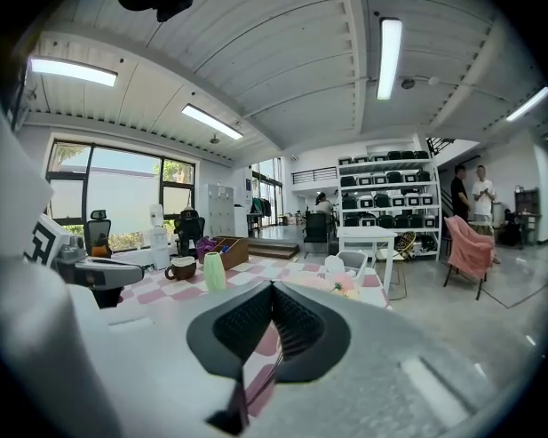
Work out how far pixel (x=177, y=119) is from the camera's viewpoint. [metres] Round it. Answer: Pixel (x=177, y=119) sits 1.9 meters from the camera.
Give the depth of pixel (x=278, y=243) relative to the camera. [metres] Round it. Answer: Looking through the camera, pixel (x=278, y=243) is about 3.5 meters away.
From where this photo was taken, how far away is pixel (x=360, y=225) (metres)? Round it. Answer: Pixel (x=360, y=225) has a depth from the camera of 2.3 meters.
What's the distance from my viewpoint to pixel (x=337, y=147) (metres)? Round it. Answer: The depth of pixel (x=337, y=147) is 4.7 meters.
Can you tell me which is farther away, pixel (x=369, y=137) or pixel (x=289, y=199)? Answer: Comparing pixel (x=289, y=199) and pixel (x=369, y=137), the more distant object is pixel (x=289, y=199).
